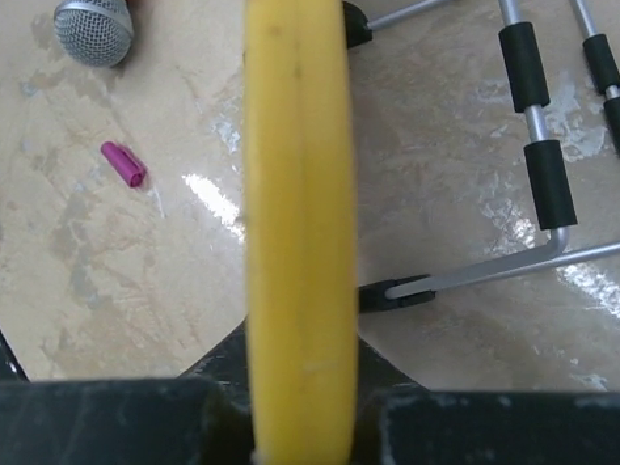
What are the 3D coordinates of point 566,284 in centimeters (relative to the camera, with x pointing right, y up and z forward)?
(11.6, -2.4, 23.2)

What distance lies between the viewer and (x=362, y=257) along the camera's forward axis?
273 millimetres

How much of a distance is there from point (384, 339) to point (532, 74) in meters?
0.151

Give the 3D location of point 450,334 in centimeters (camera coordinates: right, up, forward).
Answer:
(6.8, -4.9, 24.9)

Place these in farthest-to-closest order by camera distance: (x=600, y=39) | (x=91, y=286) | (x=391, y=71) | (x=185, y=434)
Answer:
(x=91, y=286)
(x=391, y=71)
(x=600, y=39)
(x=185, y=434)

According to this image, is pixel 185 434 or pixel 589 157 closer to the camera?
pixel 185 434

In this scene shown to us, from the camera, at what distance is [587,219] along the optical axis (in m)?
0.233

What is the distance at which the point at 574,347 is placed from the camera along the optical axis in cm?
22.7

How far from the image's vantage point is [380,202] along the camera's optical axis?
27.4 centimetres

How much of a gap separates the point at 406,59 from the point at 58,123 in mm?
269

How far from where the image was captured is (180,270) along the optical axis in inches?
12.64

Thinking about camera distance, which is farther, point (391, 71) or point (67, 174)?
point (67, 174)

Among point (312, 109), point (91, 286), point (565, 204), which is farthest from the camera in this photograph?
point (91, 286)

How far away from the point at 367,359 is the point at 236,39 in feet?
0.948

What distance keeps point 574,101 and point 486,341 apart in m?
0.121

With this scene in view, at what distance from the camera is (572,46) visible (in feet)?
0.811

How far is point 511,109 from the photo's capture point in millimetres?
254

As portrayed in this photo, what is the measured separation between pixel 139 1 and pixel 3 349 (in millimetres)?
273

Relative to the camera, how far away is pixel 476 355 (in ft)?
0.797

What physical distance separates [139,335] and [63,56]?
23.2 centimetres

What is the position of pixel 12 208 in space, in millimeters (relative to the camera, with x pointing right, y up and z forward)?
(-232, 18, 397)

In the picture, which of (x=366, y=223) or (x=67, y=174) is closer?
(x=366, y=223)

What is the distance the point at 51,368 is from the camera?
1.158 feet
